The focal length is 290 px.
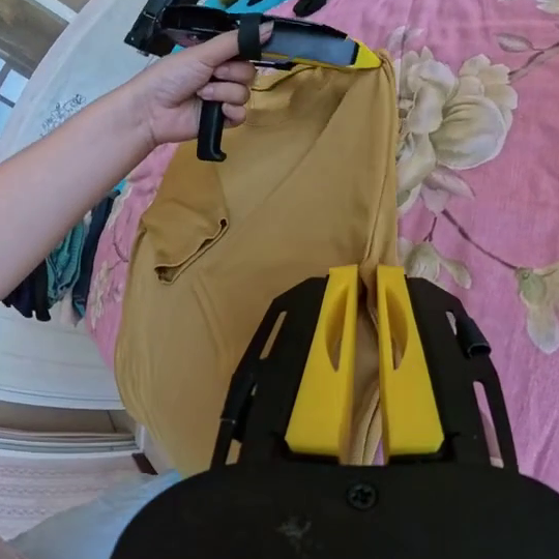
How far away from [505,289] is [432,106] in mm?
157

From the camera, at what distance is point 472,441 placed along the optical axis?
49 millimetres

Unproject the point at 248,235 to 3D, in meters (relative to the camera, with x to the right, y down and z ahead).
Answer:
(-0.030, -0.042, 0.283)

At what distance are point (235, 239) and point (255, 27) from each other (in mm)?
191

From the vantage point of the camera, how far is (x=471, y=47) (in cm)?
16.1

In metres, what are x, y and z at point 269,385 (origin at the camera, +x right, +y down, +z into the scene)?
(-0.004, 0.028, 0.075)

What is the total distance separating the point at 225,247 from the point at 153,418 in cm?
25.4

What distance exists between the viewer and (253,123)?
1.105 ft

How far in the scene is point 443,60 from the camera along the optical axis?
17.9cm

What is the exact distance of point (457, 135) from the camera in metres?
0.161

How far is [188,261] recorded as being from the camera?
339mm

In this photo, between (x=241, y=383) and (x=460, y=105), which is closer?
(x=241, y=383)

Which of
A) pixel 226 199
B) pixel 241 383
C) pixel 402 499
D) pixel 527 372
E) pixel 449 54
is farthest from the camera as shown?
pixel 226 199

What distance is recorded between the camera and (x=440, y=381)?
0.063 metres

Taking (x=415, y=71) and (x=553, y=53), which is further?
(x=415, y=71)

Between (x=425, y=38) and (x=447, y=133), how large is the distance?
0.423 ft

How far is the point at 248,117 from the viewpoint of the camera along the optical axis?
1.127 ft

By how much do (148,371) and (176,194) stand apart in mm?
237

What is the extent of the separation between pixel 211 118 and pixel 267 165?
9.8 centimetres

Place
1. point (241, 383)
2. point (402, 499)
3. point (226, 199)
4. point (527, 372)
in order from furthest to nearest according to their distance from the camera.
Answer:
point (226, 199) > point (527, 372) > point (241, 383) > point (402, 499)

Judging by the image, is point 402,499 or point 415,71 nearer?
point 402,499

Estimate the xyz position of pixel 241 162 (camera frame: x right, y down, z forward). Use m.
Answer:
(-0.050, -0.136, 0.331)

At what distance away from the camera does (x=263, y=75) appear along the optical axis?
1.206 feet
